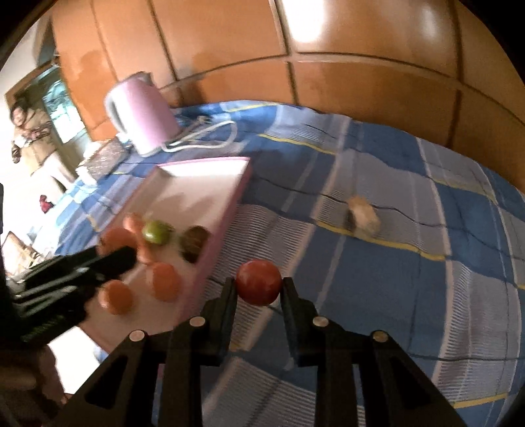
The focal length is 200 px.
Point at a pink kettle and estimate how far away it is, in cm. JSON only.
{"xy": [137, 108], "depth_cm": 38.0}
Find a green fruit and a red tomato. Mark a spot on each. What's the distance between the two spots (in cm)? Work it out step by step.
Green fruit: at (156, 232), depth ≈ 22.2 cm
Red tomato: at (258, 280), depth ≈ 11.0 cm
Offset in the image plane ≈ 12.6 cm
Depth offset = 22.2 − 11.0 = 11.2 cm
Distance = √(offset in the image plane² + depth offset²) = √(12.6² + 11.2²) = 16.9 cm
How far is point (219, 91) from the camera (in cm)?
46.9
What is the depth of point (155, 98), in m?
0.39
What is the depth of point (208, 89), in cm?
47.4
